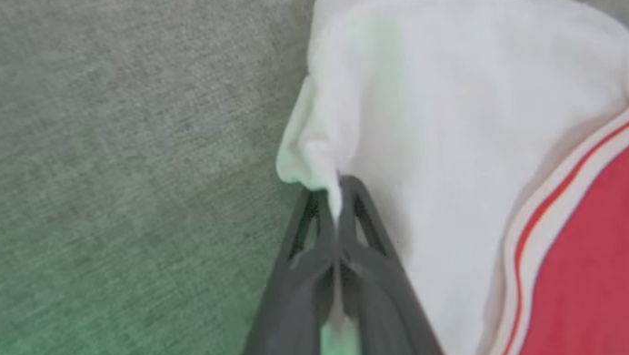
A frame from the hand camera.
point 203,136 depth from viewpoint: 11.7 centimeters
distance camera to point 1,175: 10.1 centimeters
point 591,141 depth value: 16.0 centimeters
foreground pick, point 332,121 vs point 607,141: point 332,121
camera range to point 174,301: 11.3 centimeters
